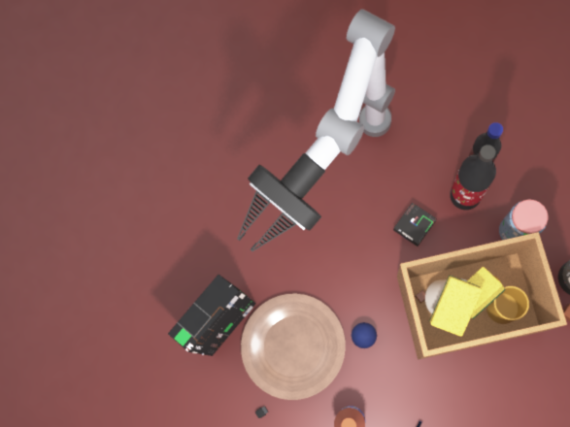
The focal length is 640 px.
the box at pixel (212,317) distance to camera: 1.34 m
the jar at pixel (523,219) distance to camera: 1.38 m
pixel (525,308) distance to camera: 1.38 m
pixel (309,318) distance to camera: 1.52 m
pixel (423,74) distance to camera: 1.65 m
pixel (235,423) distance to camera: 1.48 m
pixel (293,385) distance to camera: 1.48 m
